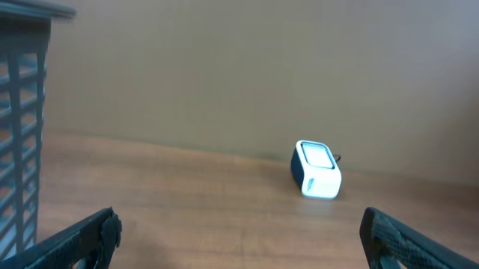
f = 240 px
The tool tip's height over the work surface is 21.8 cm.
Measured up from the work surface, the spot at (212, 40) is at 28.2 cm.
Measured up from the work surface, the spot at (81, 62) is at 17.8 cm.
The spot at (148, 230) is 0.0 cm above the work surface.
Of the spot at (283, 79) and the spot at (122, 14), the spot at (122, 14) is higher.
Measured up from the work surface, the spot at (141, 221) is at 0.0 cm.
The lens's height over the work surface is 28.2 cm.
